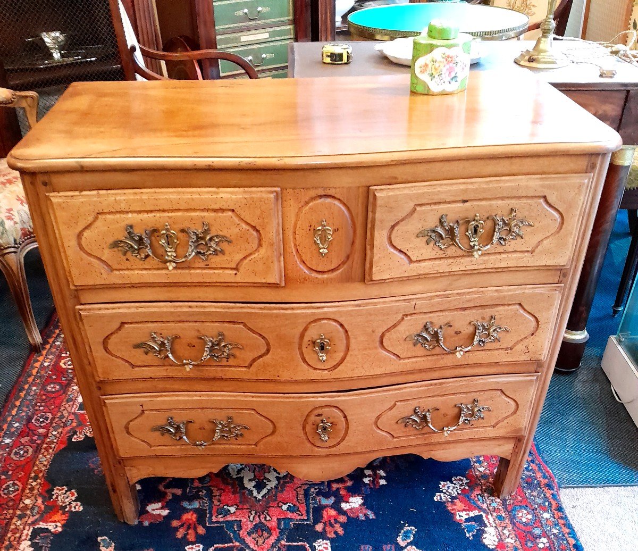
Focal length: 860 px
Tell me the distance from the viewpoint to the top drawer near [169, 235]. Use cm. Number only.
159.9
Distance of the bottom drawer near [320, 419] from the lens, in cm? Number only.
183.5
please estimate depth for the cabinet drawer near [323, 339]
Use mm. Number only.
1727
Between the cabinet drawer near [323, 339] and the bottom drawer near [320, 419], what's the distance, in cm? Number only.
20.9
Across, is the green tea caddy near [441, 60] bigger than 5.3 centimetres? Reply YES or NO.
YES
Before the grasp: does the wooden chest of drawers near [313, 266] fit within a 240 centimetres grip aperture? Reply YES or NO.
YES
